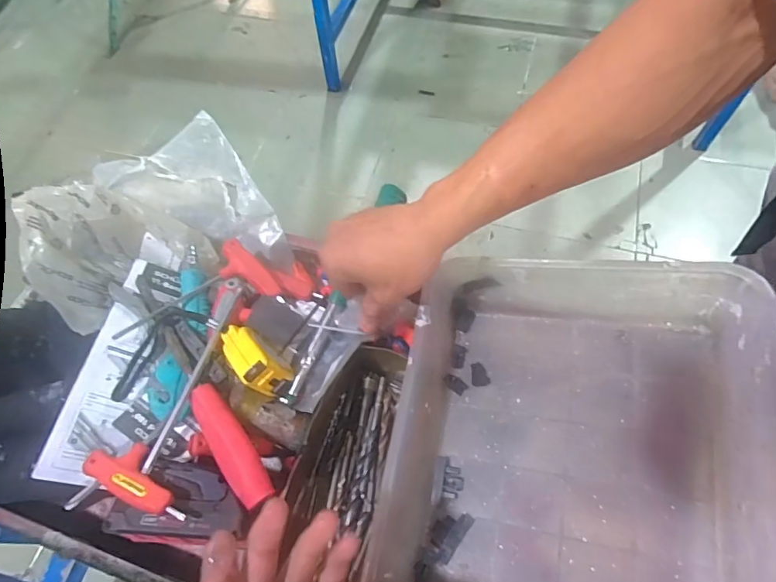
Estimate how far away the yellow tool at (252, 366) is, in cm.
42.9
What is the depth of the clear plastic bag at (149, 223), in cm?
47.3
